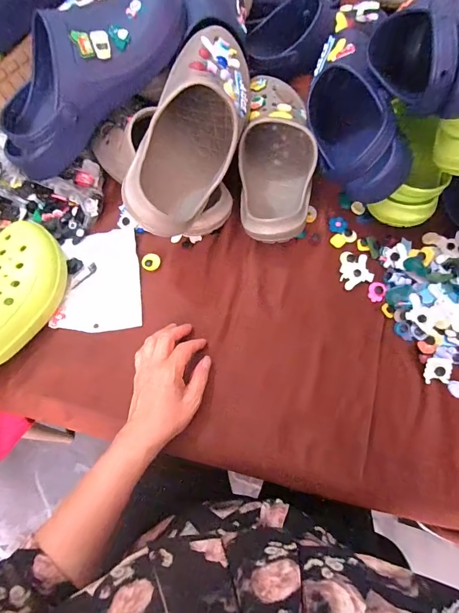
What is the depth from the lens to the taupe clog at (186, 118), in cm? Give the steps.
Edges: (231, 34), (147, 232)
Actual span across the line of sight ≈ 25.9 cm
Span in pixels = √((231 - 147)² + (232 - 34)²) = 215 px
Focal length ≈ 370 px
Depth = focal length × actual span / span in pixels = 370 × 25.9 / 215 = 44.6 cm
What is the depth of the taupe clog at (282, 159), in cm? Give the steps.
Edges: (275, 78), (275, 243)
Actual span across the line of sight ≈ 23.2 cm
Span in pixels = 243 - 78 = 165 px
Depth = focal length × actual span / span in pixels = 370 × 23.2 / 165 = 52.0 cm
